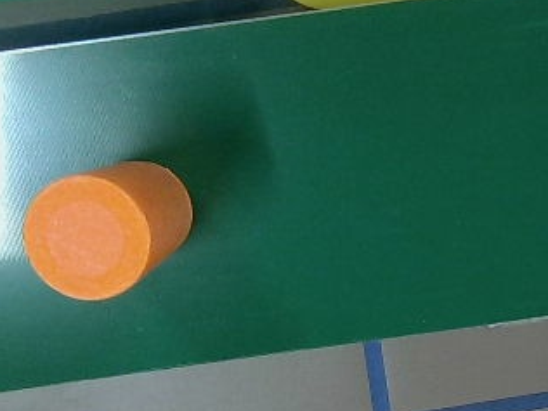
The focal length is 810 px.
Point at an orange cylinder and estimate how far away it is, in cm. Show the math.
Position in the image: (103, 228)
Opposite edges: (94, 170), (124, 291)
Apparent size = √((124 - 94)² + (291 - 170)²) = 125 px
Actual size ≈ 4.4 cm
Depth = focal length × actual size / apparent size = 810 × 4.4 / 125 = 28.5 cm
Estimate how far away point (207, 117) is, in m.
0.352
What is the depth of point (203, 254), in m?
0.364
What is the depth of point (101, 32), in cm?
40.8
